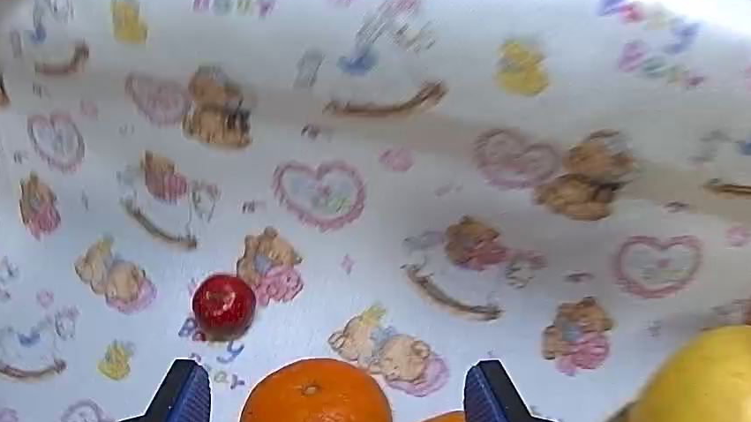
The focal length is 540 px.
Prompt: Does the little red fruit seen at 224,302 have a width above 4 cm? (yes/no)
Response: no

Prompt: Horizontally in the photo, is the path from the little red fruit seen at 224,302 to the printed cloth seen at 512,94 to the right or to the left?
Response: right

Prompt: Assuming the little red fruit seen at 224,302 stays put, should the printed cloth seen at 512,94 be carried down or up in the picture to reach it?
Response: down

